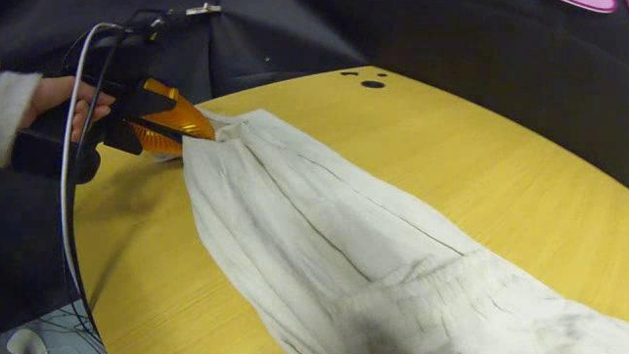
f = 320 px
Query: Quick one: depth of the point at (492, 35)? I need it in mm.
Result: 469
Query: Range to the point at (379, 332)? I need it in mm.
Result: 183
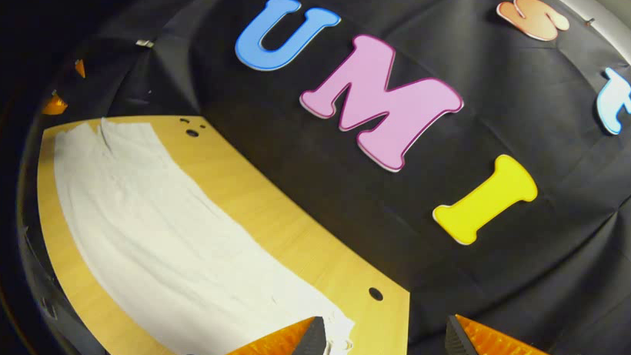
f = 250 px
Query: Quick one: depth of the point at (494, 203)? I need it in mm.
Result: 538
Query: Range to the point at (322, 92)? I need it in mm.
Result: 690
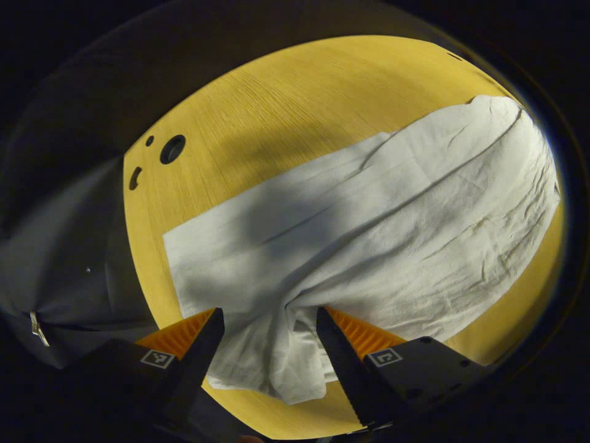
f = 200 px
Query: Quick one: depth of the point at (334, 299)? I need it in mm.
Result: 139
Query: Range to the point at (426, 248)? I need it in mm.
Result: 127
